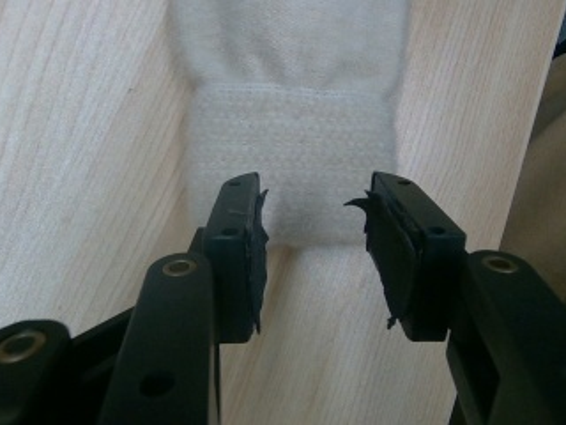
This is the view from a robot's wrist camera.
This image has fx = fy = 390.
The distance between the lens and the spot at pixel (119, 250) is 13.7 cm.
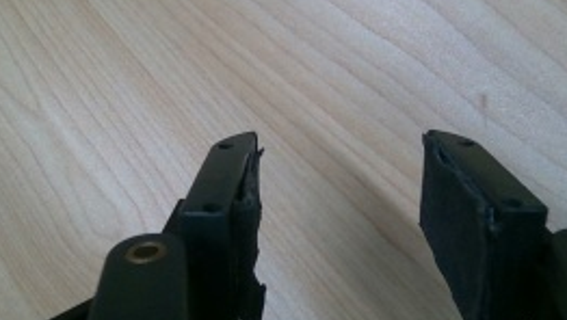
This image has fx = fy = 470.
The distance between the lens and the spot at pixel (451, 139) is 9.1 cm.
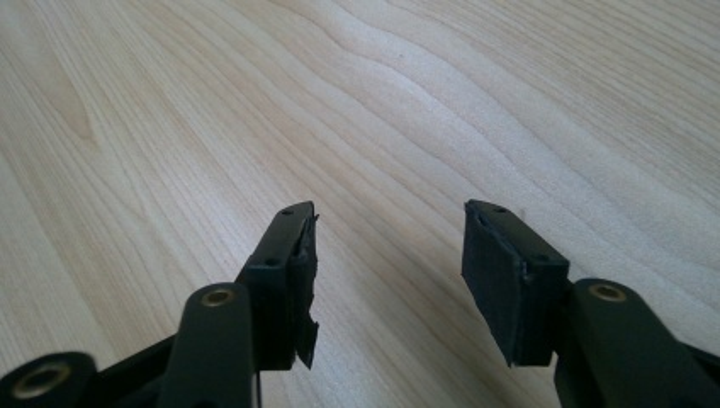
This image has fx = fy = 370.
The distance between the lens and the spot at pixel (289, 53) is 15.7 cm.
